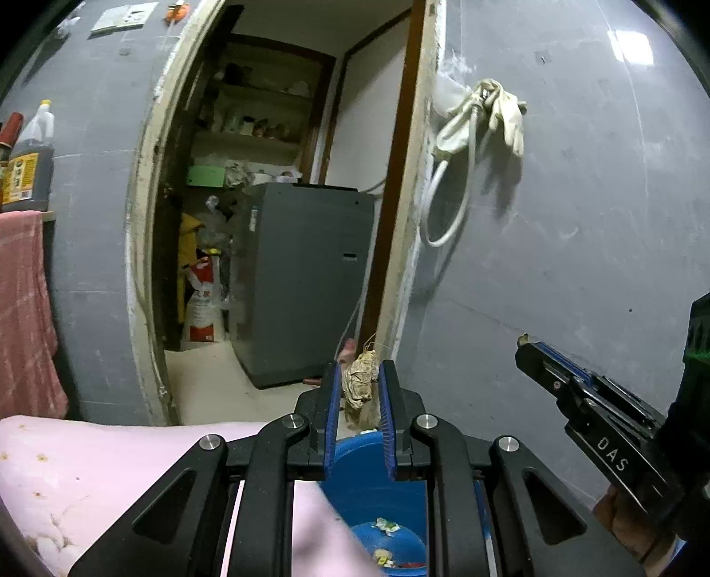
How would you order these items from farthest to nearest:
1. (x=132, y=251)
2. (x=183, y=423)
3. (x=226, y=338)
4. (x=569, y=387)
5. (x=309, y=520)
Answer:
(x=226, y=338) > (x=183, y=423) > (x=132, y=251) > (x=309, y=520) > (x=569, y=387)

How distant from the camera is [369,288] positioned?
918mm

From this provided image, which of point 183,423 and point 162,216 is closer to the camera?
point 183,423

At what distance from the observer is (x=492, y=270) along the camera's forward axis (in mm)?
672

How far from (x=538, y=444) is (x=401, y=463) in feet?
2.347

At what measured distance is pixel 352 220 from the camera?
110.3 centimetres

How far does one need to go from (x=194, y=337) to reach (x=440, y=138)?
1.494m

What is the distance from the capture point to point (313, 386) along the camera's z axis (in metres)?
1.204

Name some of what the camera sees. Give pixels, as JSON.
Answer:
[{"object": "crumpled brown scrap", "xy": [358, 381]}]

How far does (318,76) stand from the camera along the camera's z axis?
5.042 ft

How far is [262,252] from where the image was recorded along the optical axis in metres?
0.920

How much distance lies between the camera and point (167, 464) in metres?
0.183

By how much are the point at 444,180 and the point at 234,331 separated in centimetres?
118.1

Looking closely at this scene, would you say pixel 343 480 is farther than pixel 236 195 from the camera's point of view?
No

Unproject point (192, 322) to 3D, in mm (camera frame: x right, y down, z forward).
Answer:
(-915, 133, 1319)

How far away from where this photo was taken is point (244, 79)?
4.293 feet

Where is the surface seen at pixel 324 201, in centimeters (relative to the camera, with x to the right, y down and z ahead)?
(-12.2, -37.5, 100.0)

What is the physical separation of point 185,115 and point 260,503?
1.519 metres
